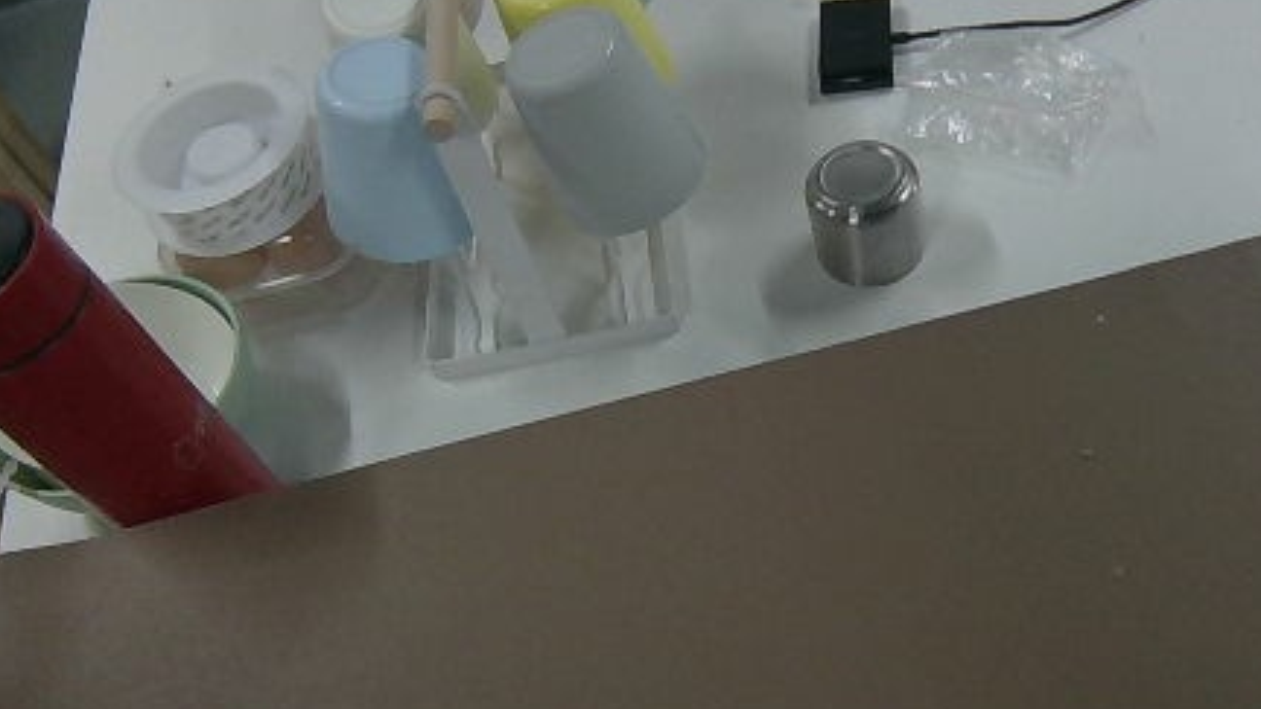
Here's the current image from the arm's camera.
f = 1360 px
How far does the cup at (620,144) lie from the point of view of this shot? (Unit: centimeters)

61.1 cm

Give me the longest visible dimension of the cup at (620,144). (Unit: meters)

0.103 m

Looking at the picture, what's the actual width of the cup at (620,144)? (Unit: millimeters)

65 mm

